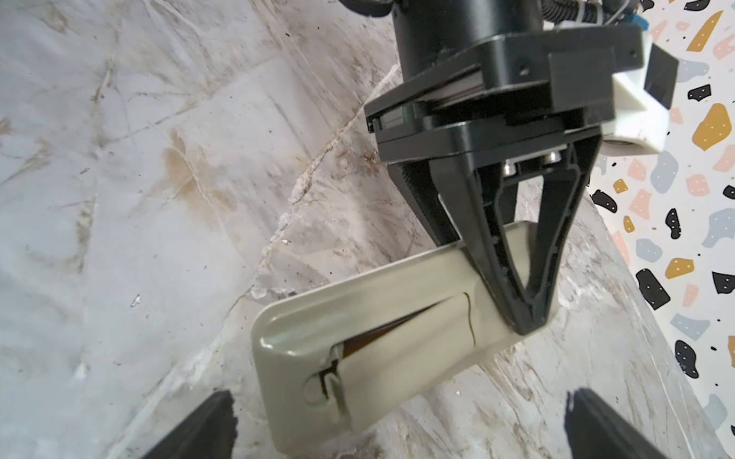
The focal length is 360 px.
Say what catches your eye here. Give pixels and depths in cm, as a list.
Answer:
- remote control [380,335]: 12.8 cm

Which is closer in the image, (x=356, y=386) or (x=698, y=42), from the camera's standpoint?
(x=356, y=386)

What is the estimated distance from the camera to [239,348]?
0.198m

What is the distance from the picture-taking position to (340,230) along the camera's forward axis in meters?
0.265

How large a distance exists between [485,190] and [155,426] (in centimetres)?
16.4

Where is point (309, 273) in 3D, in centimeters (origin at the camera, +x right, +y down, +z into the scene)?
(-3.5, 2.5, 23.8)

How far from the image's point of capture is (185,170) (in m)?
0.224

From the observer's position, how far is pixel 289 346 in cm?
11.8

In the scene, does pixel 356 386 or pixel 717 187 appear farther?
pixel 717 187

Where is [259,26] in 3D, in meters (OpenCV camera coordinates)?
(-0.091, -0.166, 0.314)

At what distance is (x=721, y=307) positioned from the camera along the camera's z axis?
477 millimetres

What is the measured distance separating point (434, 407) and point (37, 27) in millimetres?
314

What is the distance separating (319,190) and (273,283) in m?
0.076

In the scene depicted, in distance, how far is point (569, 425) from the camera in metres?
0.094

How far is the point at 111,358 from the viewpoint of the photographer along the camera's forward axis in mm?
171

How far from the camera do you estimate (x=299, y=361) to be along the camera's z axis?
0.388ft

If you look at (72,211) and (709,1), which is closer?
(72,211)

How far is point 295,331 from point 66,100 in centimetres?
18.7
